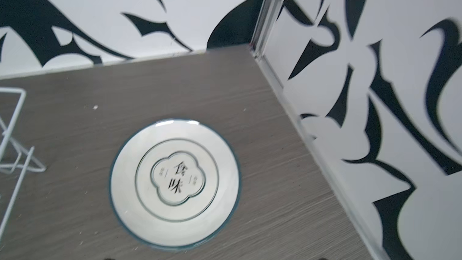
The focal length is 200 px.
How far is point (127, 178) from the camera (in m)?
0.308
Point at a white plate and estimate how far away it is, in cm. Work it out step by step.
Location: (175, 182)
Edge pixels: (127, 228), (223, 139)
Span in the image = sqrt((223 - 127)^2 + (228 - 139)^2) = 131 px
Actual span: about 19.8 cm
Depth = focal length * actual span / span in the image = 200 * 19.8 / 131 = 30.2 cm
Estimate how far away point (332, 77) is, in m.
0.415
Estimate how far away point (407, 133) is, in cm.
31.6
